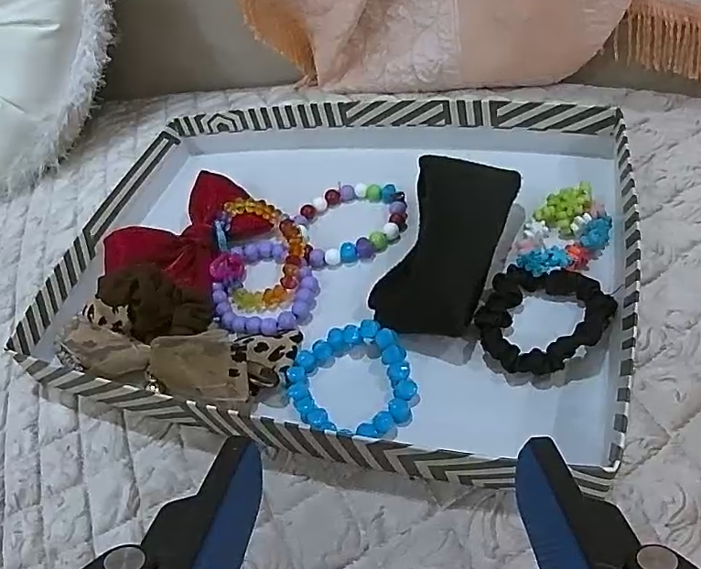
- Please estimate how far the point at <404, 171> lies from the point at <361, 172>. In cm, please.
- approx 2.9 cm
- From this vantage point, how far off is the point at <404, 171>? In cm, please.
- About 35.7 cm.
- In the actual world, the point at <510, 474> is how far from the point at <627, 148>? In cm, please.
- 18.9 cm
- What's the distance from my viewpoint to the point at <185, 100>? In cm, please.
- Roughly 57.7 cm from the viewpoint.
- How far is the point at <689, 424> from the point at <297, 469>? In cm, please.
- I'd say 17.3 cm.
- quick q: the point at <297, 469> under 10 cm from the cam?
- No.
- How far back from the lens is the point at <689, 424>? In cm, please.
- Estimated at 20.4 cm.
